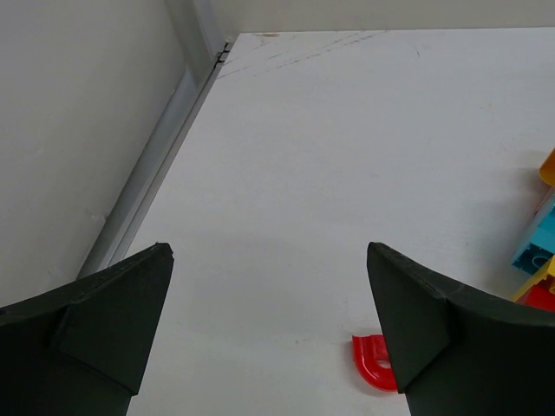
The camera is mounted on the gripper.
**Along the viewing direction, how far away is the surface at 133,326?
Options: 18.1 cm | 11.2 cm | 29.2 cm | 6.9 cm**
11.2 cm

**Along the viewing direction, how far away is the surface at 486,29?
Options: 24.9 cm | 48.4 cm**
48.4 cm

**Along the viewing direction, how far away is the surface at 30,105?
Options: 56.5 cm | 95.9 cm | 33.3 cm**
33.3 cm

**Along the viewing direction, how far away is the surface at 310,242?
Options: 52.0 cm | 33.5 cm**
33.5 cm

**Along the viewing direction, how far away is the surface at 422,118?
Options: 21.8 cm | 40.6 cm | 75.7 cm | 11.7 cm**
40.6 cm

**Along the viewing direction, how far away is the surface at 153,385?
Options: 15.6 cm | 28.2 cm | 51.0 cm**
28.2 cm

